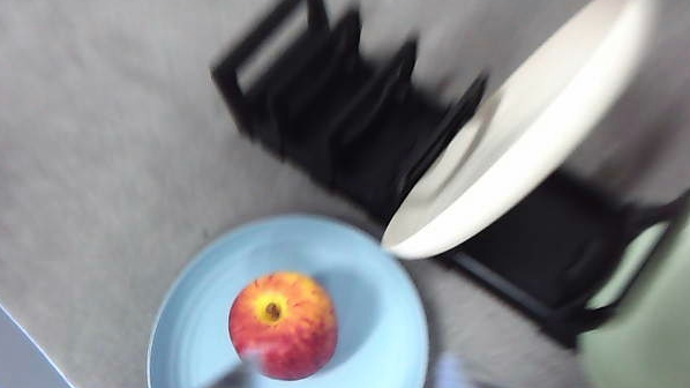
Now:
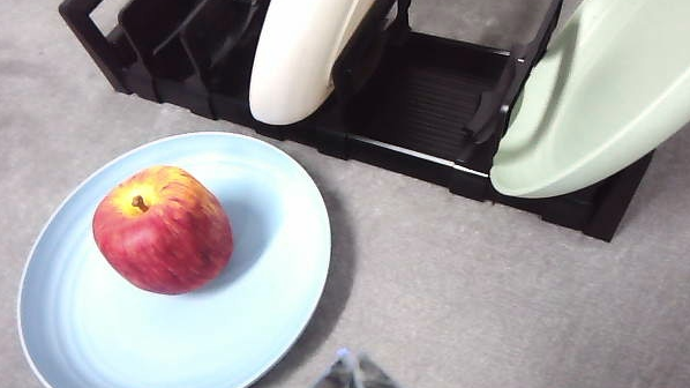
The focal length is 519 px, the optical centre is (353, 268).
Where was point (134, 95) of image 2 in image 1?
[258, 146]
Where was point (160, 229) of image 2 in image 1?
[290, 345]
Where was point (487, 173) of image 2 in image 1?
[579, 334]
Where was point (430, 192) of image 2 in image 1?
[519, 325]
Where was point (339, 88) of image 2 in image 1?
hidden
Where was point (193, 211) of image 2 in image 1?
[317, 331]
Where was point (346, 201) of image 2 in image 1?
[441, 313]
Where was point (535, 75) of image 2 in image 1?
[644, 236]
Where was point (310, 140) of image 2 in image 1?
hidden
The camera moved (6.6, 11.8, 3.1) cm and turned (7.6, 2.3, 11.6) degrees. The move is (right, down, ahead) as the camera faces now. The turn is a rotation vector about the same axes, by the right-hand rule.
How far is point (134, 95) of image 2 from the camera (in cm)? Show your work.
In image 1: (258, 146)
Lens distortion: small
Corrected for the turn = (258, 146) rotated by (-7.6, -2.3, -11.6) degrees = (223, 239)
Disparity in y = 239 − 95 = 144 px
Pixels from centre = 239 − 268 = -29 px
Depth = (focal length × move down − pixels from centre × move ahead) / disparity = (519 × 11.8 − (-29) × 3.1) / 144 = (6124.2 − (-89.9)) / 144 = 6214.1 / 144 = 43.2 cm
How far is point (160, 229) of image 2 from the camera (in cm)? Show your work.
In image 1: (290, 345)
Lens distortion: small
Corrected for the turn = (290, 345) rotated by (-7.6, -2.3, -11.6) degrees = (291, 431)
Disparity in y = 431 − 229 = 202 px
Pixels from centre = 431 − 268 = 163 px
Depth = (focal length × move down − pixels from centre × move ahead) / disparity = (519 × 11.8 − 163 × 3.1) / 202 = (6124.2 − 505.3) / 202 = 5618.9 / 202 = 27.8 cm
